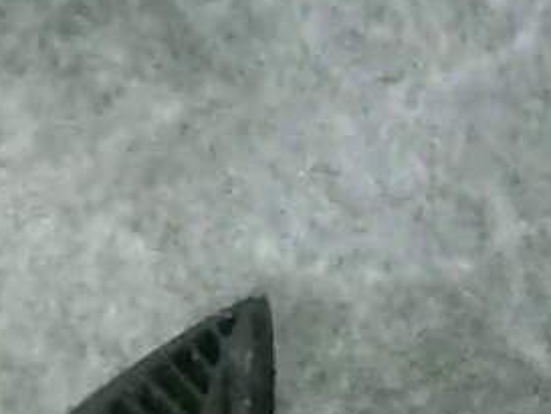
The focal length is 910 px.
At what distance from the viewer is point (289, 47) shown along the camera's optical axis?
14.5cm

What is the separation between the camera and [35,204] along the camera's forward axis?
13.5cm

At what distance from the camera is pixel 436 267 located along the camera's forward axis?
148 millimetres

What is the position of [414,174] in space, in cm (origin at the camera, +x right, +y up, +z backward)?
(2.3, 0.5, -14.8)

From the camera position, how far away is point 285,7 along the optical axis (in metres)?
0.15

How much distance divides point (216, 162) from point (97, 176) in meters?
0.02

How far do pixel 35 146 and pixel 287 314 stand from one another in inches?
1.78

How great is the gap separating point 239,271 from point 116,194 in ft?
0.07

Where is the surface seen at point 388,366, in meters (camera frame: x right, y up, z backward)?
(0.018, -0.025, -0.144)

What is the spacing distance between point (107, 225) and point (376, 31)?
0.175 feet

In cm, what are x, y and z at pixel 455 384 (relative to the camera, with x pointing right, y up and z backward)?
(2.9, -2.9, -14.6)

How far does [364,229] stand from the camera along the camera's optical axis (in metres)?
0.14

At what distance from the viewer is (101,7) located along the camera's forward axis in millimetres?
140

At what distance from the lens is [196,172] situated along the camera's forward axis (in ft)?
0.46

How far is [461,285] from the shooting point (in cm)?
14.8

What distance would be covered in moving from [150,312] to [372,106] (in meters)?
0.05

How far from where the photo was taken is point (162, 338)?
0.451 feet
